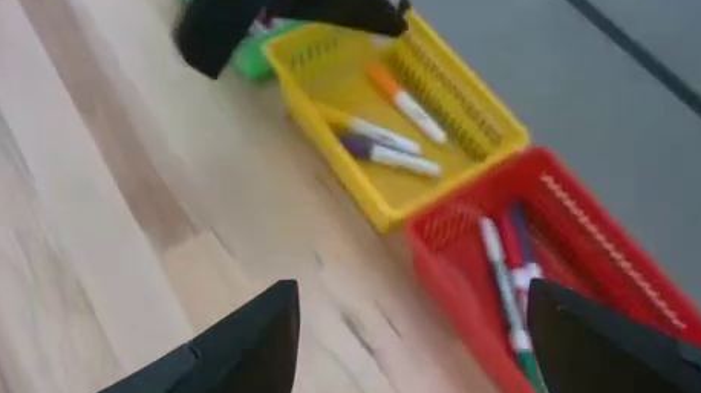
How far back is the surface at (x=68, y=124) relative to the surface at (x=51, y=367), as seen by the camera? About 3 in further away.
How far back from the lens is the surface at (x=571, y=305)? It's roughly 3 in from the lens.
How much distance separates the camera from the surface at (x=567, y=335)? Around 3 in.
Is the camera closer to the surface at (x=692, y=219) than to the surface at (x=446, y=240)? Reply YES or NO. NO.
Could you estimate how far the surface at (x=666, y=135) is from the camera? About 60 in.
